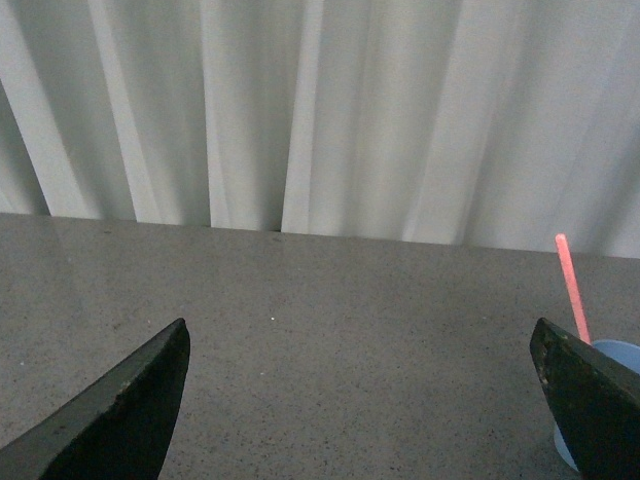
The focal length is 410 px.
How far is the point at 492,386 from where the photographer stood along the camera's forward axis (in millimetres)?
415

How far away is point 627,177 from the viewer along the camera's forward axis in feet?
1.94

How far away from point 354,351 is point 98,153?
0.52 metres

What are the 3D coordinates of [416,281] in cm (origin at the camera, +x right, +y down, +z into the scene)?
(13.4, 5.8, 57.4)

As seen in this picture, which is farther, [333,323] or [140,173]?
[140,173]

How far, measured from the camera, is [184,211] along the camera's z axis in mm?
704

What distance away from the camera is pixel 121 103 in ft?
1.86

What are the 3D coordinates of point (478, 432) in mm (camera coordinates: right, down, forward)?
(146, 176, 371)

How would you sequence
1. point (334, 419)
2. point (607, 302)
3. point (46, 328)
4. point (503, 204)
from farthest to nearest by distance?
point (503, 204) → point (607, 302) → point (46, 328) → point (334, 419)

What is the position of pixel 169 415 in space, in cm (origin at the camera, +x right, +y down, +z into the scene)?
(-3.3, 3.8, 8.8)

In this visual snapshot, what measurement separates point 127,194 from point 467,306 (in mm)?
572

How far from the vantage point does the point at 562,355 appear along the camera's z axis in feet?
0.29

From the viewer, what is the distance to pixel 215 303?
522mm

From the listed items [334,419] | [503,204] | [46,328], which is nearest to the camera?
[334,419]

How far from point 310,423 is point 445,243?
0.40m

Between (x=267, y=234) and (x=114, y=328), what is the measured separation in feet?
0.91

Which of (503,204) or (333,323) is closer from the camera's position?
(333,323)

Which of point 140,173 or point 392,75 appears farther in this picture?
point 140,173

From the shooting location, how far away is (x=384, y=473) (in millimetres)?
336

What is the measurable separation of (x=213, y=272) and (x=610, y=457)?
1.789ft

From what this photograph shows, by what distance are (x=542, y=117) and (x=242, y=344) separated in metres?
0.48

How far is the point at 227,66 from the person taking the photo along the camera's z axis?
1.754ft

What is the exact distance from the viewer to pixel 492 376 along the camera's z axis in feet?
1.40
